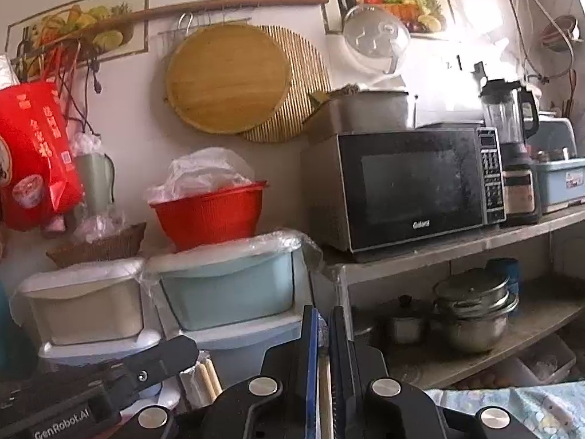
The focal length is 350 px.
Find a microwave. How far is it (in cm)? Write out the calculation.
Position in the image: (375, 191)
Opposite edges: (397, 131), (408, 241)
Apparent size = √((408 - 397)² + (241 - 131)²) = 111 px
Actual size ≈ 25.3 cm
Depth = focal length × actual size / apparent size = 350 × 25.3 / 111 = 79.8 cm
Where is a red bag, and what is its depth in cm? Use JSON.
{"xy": [27, 139], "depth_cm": 62.9}
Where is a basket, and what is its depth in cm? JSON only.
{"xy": [225, 214], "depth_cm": 72.8}
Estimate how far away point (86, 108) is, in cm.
86.8
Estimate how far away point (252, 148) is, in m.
1.029
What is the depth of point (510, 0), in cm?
113.0
